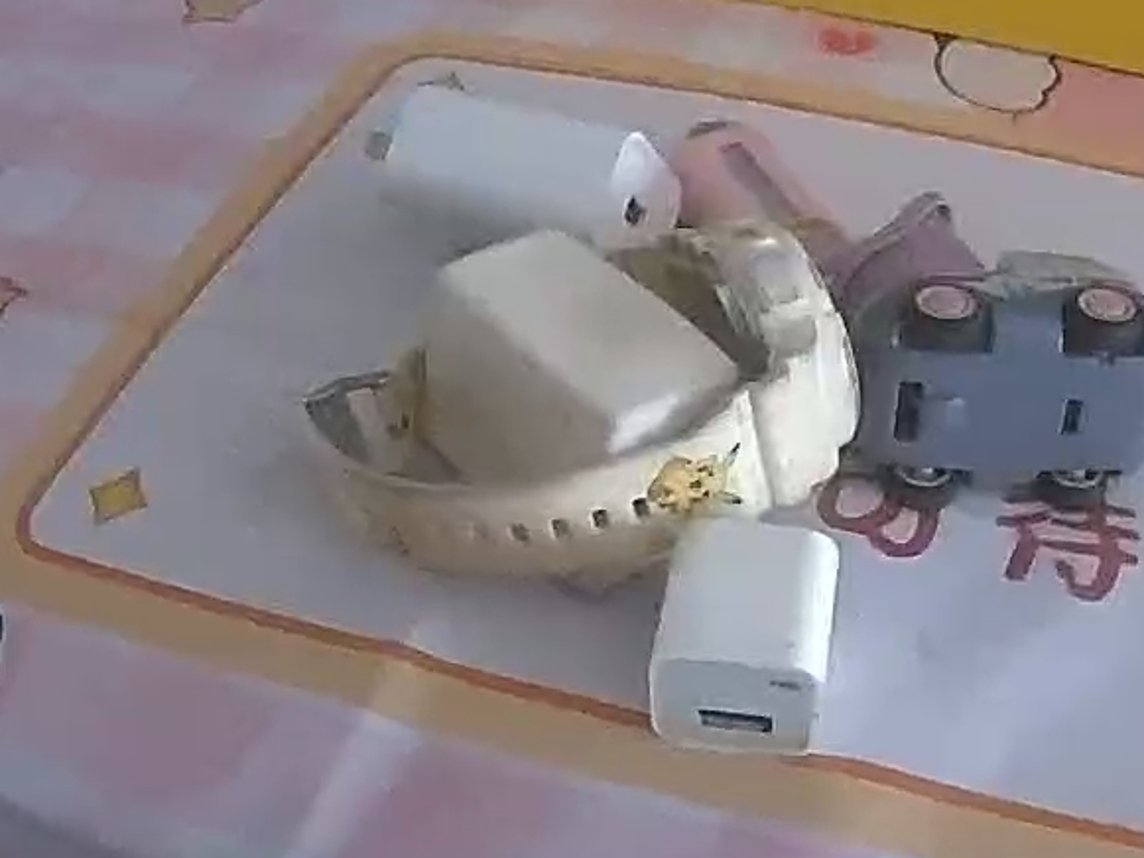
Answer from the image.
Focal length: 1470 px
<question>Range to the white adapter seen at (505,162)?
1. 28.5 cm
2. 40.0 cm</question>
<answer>1</answer>
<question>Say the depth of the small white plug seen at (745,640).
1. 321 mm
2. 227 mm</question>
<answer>2</answer>
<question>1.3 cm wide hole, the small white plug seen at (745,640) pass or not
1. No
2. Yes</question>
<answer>1</answer>
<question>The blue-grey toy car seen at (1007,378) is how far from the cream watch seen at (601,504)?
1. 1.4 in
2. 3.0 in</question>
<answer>2</answer>
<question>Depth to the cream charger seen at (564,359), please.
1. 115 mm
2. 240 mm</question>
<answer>2</answer>
